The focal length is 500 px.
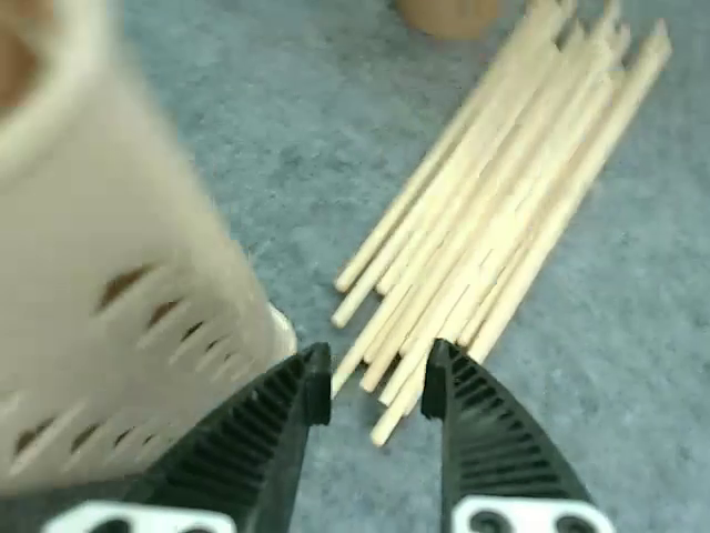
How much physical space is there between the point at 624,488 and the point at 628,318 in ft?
0.222

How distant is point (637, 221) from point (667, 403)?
0.268 feet

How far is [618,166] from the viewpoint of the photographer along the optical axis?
24.2 centimetres

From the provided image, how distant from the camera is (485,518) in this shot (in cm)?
7.4

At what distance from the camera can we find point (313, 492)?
182 millimetres

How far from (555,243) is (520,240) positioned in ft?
0.052

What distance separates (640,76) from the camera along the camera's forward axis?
26.1 centimetres

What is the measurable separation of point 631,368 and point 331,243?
5.32 inches

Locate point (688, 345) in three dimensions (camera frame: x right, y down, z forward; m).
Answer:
(0.133, 0.033, 0.209)

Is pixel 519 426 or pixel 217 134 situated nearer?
pixel 519 426

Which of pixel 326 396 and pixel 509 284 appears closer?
pixel 326 396

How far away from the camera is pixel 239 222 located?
223mm

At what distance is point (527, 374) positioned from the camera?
202 millimetres

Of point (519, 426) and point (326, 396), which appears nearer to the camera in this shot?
point (519, 426)

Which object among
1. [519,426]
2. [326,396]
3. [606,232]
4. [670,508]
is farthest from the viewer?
[606,232]

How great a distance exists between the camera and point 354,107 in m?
0.250

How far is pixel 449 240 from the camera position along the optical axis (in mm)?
221

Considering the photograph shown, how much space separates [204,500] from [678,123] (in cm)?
27.5

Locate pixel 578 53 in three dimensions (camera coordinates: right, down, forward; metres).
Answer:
(0.110, -0.112, 0.264)

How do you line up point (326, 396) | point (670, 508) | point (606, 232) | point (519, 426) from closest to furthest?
point (519, 426) < point (326, 396) < point (670, 508) < point (606, 232)

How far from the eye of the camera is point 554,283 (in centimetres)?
21.8

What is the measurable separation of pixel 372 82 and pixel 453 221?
0.087 meters

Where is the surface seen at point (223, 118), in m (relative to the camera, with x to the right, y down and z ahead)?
(-0.071, -0.073, 0.246)
